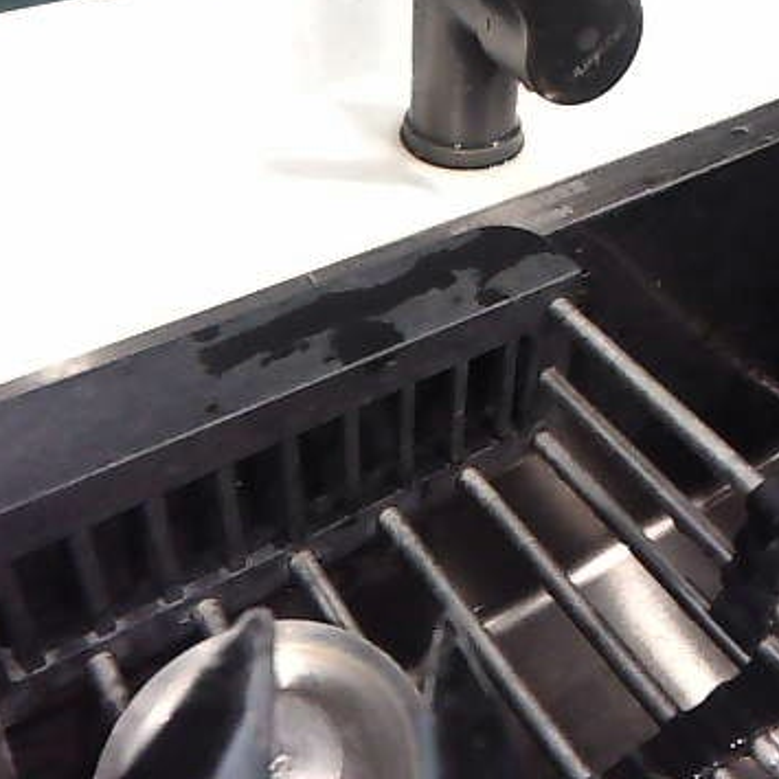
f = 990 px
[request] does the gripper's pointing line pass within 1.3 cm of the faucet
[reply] no
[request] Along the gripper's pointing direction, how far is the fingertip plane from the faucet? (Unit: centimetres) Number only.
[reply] 22.8
